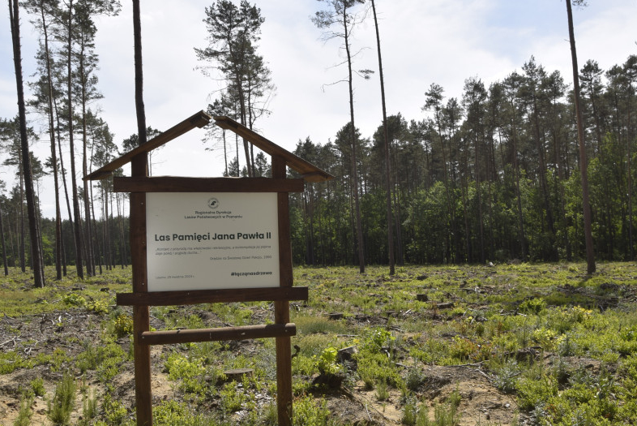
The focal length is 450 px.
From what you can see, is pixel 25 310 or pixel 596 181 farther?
pixel 596 181

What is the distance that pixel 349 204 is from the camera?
187 ft

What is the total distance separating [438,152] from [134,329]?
2029 inches

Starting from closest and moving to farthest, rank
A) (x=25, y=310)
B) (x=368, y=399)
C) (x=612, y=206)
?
(x=368, y=399) → (x=25, y=310) → (x=612, y=206)

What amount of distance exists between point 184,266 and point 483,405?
170 inches

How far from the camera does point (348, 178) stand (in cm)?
5687

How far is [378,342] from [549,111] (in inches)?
1545

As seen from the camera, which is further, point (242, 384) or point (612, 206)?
point (612, 206)

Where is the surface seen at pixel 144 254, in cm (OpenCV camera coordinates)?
(-177, 42, 453)

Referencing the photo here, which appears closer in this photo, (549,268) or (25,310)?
(25,310)

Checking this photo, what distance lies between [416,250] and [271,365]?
42884 millimetres

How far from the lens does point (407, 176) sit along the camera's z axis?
56.6 meters

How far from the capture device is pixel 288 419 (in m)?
4.75

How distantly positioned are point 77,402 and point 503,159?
5506cm

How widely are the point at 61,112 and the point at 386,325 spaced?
88.2ft

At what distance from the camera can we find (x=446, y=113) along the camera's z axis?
4253 centimetres

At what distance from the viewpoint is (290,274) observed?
481 cm

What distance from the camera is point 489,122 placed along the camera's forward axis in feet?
134

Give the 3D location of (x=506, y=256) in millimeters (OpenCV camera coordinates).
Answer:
(17494, 4035, 41918)

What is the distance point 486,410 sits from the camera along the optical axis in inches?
228

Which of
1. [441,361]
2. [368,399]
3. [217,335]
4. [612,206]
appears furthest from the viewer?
[612,206]

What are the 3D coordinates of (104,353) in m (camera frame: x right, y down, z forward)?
(-3.95, 2.59, 8.15)

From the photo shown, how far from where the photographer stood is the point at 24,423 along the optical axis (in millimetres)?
5262
